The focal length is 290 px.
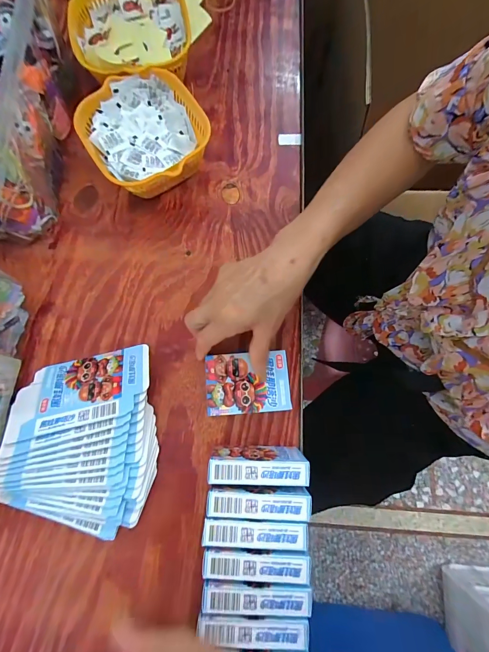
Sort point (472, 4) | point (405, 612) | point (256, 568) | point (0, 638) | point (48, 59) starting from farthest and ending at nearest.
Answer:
point (405, 612) > point (472, 4) > point (48, 59) > point (0, 638) > point (256, 568)

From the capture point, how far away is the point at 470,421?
0.24 m

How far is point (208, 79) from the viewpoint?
1.405 feet

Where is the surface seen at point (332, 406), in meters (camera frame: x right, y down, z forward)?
(0.154, 0.141, 0.515)

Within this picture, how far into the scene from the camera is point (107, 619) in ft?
0.99

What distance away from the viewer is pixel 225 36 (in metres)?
0.44

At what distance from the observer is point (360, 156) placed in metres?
0.29

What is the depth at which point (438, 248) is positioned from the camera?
290 mm

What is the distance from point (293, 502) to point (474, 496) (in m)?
1.00

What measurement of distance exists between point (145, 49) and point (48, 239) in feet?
0.89

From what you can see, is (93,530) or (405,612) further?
(405,612)

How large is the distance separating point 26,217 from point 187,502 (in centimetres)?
35.9

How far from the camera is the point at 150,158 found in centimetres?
36.2

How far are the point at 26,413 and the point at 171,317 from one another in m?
0.18

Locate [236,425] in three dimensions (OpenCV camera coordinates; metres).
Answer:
(-0.009, 0.114, 0.337)

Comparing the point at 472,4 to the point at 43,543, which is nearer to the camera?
the point at 43,543

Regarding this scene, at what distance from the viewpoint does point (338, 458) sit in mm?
485

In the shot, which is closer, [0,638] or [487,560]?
[0,638]

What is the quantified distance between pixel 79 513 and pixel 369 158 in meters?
0.46

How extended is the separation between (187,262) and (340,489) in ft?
1.36

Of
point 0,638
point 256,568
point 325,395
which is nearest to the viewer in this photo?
point 256,568

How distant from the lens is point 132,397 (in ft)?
1.02

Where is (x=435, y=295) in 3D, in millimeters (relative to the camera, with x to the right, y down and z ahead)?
(186, -30, 286)
